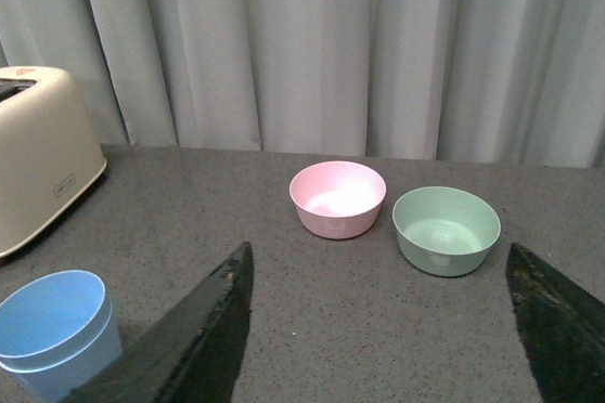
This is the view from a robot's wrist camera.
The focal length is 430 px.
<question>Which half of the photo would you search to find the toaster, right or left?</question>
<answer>left</answer>
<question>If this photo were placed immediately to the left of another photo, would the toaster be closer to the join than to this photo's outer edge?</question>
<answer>no</answer>
